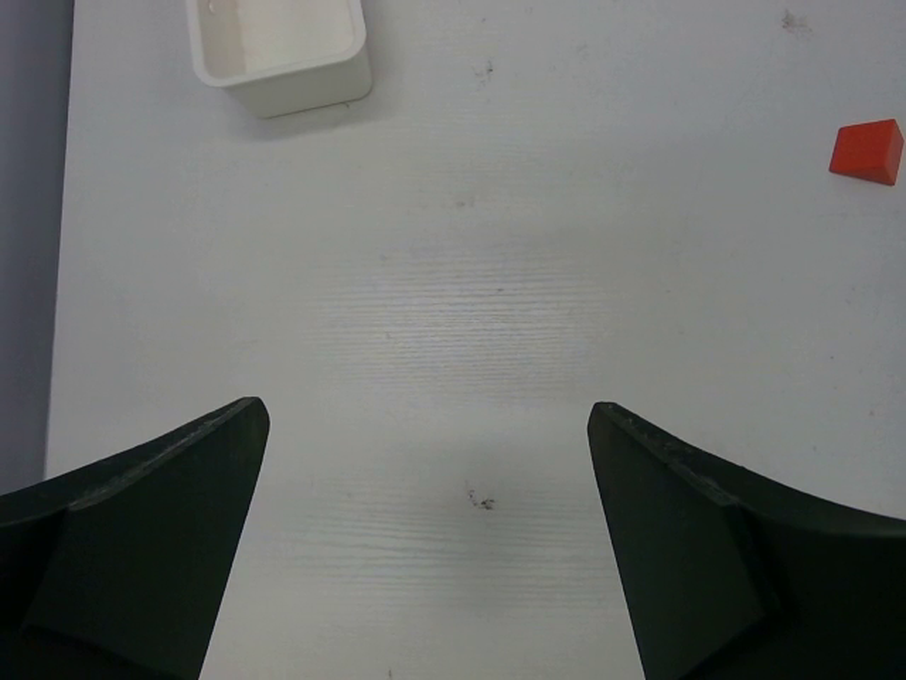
Input: What sign is the red block at [869, 148]'s horizontal offset from centre if rightward counts as positive, negative or positive?
Output: positive
Input: From the camera's perspective, should a hand pushing the red block at [869, 148] sideways toward the gripper start on its right or left side?
Output: right
